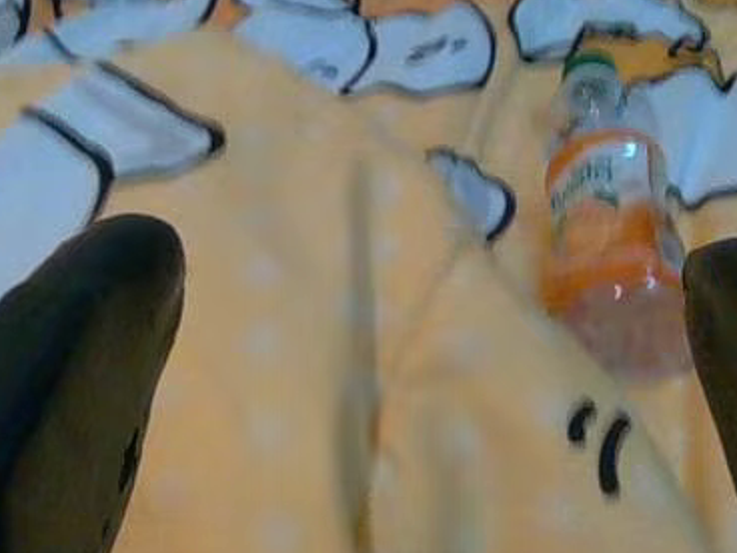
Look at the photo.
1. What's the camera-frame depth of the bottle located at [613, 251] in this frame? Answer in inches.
12.2 inches
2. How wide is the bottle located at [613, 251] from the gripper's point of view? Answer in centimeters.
4.7 centimeters
